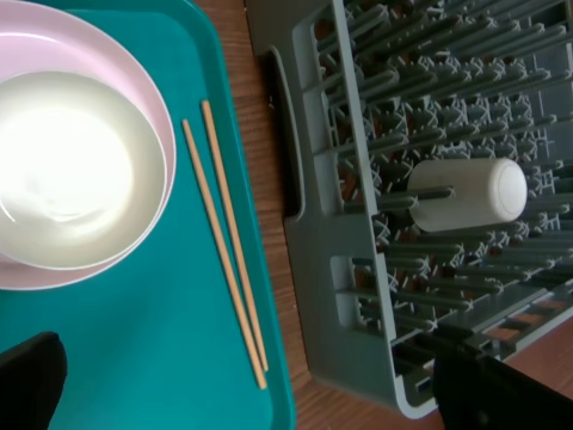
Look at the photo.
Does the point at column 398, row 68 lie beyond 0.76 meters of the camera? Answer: No.
